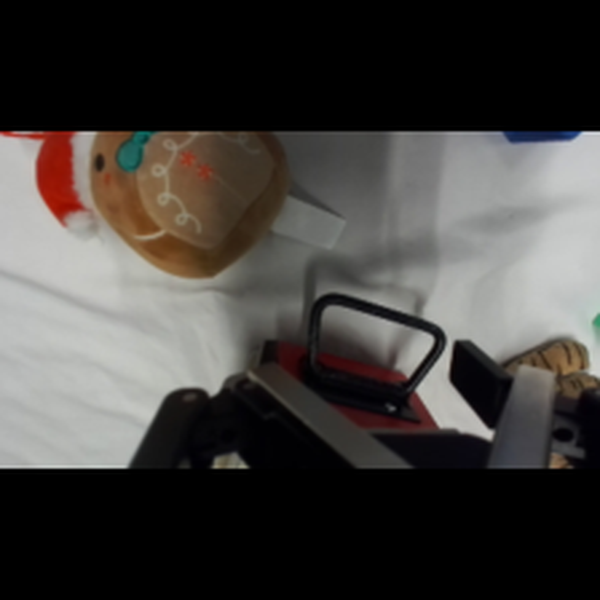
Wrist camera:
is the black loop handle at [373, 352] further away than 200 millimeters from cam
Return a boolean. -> True
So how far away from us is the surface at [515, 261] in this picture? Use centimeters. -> 26.6
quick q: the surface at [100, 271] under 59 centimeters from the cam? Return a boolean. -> True
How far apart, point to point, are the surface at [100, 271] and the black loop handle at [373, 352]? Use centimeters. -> 23.4
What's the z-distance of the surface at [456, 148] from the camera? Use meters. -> 0.229
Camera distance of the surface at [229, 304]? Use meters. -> 0.264
